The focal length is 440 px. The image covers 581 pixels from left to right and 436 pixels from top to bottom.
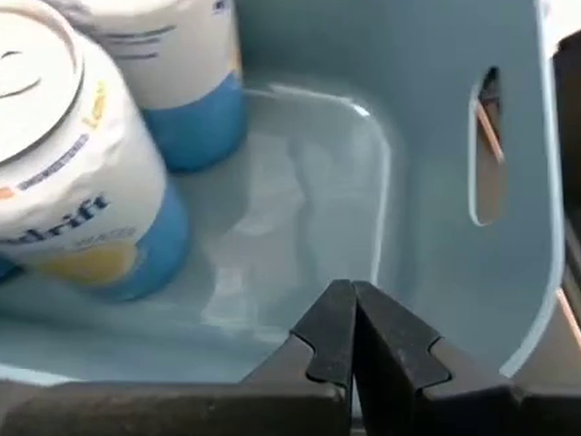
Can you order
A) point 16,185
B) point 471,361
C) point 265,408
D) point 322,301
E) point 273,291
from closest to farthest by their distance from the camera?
point 265,408 → point 471,361 → point 322,301 → point 16,185 → point 273,291

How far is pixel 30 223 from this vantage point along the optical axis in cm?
12.9

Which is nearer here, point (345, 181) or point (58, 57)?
point (58, 57)

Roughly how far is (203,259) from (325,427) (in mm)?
200

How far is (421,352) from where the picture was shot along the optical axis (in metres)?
0.067

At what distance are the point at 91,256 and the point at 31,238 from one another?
2.9 centimetres

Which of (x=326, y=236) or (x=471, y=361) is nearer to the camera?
(x=471, y=361)

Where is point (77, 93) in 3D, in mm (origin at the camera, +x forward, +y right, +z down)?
(125, -60, -35)

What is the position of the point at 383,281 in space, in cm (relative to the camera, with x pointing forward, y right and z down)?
(22.2, 4.8, 3.3)

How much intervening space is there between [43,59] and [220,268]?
0.414ft

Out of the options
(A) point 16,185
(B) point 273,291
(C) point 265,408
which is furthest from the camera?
(B) point 273,291

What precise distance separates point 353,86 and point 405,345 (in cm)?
21.7

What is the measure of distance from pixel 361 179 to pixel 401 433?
0.192 meters

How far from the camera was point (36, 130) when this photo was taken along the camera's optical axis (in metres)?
0.119

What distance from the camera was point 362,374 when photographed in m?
0.088

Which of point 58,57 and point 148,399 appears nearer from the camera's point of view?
point 148,399

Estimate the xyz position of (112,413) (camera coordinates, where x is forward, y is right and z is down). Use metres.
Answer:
(0.035, -0.014, 0.016)

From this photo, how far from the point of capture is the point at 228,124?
0.755 feet

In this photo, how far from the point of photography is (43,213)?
129 mm

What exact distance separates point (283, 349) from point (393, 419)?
0.069ft

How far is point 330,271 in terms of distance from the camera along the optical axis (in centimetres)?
22.5

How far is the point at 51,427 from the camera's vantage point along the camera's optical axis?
0.036 m

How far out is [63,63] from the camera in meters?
0.128
